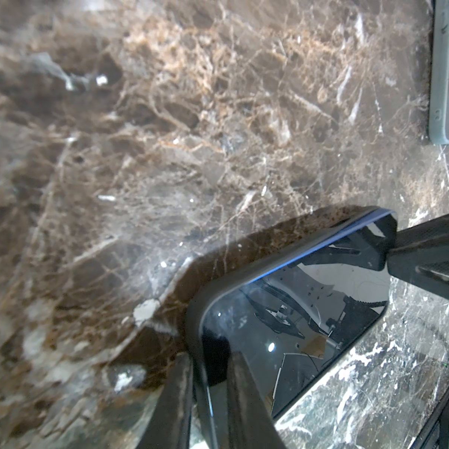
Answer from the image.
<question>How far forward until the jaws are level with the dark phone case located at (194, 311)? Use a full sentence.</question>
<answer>Ignoring sideways offset, the dark phone case located at (194, 311) is ahead of the fingertips along the approach axis by 0.008 meters.</answer>
